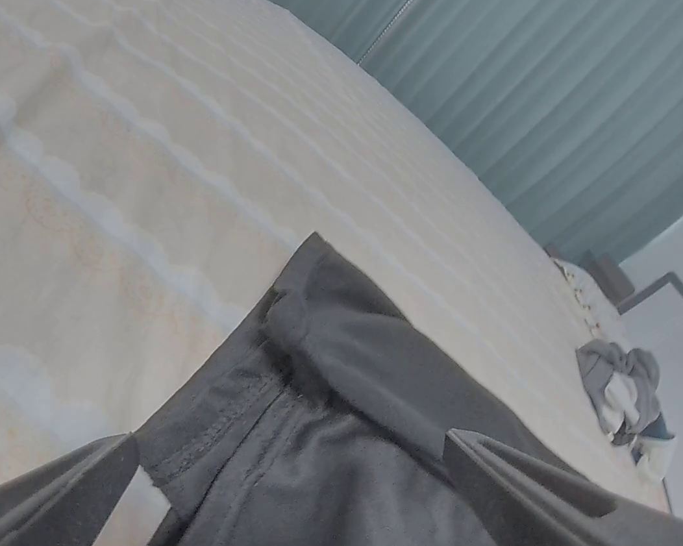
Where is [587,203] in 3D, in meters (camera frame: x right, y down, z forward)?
(1.251, -0.343, 1.516)

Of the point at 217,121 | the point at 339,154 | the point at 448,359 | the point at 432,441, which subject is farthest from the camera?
the point at 339,154

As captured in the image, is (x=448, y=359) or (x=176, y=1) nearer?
(x=448, y=359)

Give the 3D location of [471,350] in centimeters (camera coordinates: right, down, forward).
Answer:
(11.8, 6.9, 29.6)

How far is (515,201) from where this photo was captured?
5.260ft

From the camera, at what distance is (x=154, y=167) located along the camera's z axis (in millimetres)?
168

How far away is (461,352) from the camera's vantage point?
11.02 inches

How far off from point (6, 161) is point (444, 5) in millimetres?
1655

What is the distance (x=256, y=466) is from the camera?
0.354 ft

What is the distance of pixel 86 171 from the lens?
134mm

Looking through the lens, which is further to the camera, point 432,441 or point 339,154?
point 339,154

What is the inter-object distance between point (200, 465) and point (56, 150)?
0.162m

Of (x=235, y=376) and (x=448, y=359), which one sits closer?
(x=235, y=376)

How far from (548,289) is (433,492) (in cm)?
85.9

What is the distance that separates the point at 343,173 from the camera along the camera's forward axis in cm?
33.6

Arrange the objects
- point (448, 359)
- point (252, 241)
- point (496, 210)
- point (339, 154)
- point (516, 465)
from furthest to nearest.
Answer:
point (496, 210) → point (339, 154) → point (448, 359) → point (252, 241) → point (516, 465)

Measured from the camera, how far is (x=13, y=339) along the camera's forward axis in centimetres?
7.8

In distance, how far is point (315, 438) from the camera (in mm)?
126

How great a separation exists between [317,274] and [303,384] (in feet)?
0.195

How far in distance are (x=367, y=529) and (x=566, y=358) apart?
2.022 ft

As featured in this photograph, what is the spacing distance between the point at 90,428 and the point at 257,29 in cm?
68.0

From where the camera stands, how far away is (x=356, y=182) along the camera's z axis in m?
0.344

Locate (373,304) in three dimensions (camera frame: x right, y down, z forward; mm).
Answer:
(19, 18, 202)
